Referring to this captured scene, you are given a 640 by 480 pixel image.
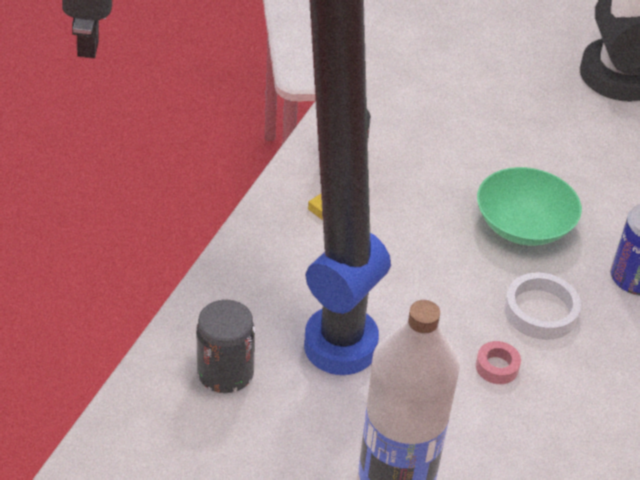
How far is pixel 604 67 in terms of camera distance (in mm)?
1939

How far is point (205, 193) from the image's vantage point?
289.5 cm

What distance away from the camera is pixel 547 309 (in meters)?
1.618

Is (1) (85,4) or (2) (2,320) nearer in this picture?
(1) (85,4)

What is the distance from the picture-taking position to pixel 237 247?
166.7cm

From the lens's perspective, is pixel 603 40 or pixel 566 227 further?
pixel 603 40

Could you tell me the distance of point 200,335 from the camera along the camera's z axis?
4.733ft

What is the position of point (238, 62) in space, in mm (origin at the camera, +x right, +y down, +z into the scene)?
(-215, -469, 3256)

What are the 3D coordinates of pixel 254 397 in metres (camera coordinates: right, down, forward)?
(-0.079, 0.190, 1.490)

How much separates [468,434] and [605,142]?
605 millimetres

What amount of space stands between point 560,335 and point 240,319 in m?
0.426

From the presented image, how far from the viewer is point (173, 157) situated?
297.8 cm

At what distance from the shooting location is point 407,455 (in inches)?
50.42

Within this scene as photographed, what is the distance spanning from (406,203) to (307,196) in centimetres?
14.1

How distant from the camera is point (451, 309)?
1608 mm

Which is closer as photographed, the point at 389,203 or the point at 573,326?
the point at 573,326

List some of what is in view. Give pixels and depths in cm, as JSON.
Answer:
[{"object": "bowl", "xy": [528, 205], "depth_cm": 174.9}, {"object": "bottle", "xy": [409, 400], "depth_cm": 121.6}]

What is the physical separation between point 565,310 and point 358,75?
20.93 inches
